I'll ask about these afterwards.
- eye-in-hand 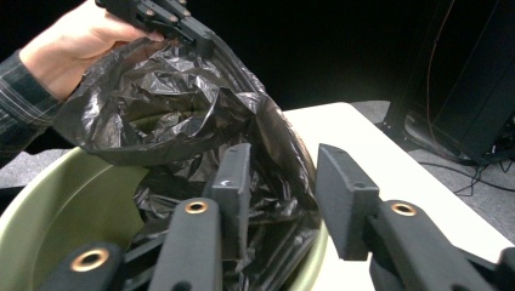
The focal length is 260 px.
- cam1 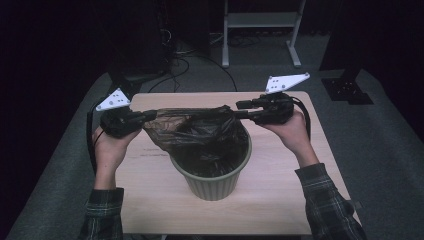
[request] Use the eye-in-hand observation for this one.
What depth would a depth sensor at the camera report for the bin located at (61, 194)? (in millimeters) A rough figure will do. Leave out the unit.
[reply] 214
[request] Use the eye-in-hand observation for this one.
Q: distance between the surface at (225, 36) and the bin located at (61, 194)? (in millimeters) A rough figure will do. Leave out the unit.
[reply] 1020
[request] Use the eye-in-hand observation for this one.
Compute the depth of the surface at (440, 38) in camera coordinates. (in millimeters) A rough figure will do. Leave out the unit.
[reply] 1329
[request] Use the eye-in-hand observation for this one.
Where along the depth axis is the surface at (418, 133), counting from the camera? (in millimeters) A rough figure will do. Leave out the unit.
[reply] 1615
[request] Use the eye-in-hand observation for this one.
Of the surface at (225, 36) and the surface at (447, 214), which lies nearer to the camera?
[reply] surface at (447, 214)
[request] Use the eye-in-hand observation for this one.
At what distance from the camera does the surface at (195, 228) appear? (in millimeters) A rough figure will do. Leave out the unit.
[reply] 59
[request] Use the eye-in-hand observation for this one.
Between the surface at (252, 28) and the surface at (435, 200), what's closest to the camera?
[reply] surface at (435, 200)
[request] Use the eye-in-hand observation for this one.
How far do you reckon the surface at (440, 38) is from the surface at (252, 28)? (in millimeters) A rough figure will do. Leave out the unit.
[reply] 969
